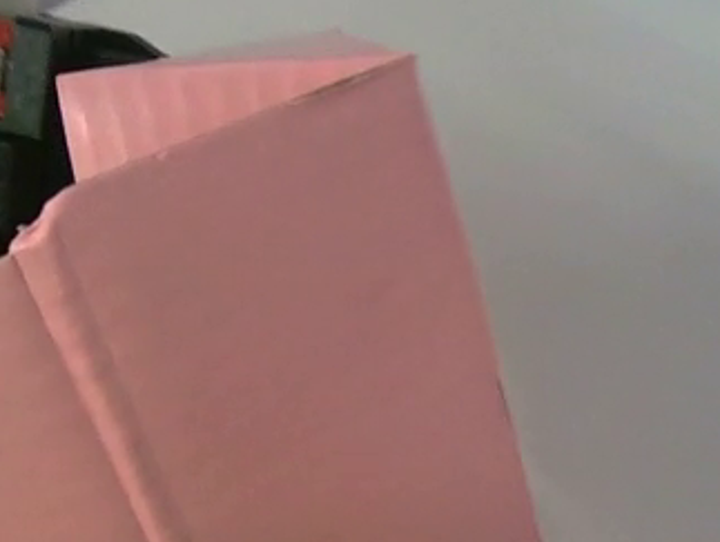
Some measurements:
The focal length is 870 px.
<question>Report the depth value at the creased paper box at [264, 465].</question>
<answer>Approximately 9.0 centimetres.</answer>
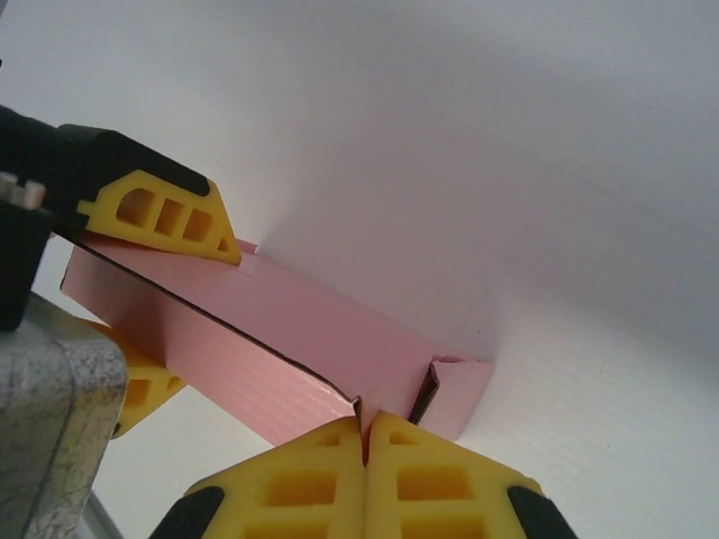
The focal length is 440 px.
<question>Report the depth value at the box at [281, 331].</question>
<answer>Approximately 10.5 centimetres.</answer>
